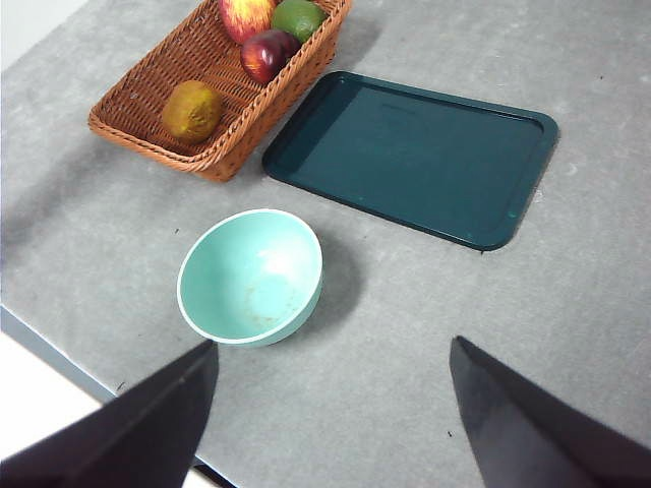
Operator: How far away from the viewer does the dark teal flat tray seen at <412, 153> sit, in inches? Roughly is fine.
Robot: 18 inches
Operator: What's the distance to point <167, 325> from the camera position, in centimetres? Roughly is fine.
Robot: 42 centimetres
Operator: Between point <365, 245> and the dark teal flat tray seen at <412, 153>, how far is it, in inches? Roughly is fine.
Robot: 4 inches
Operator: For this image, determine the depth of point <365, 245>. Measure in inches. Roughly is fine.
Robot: 16 inches
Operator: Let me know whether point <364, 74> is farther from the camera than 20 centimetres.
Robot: Yep
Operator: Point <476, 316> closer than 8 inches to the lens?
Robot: Nope
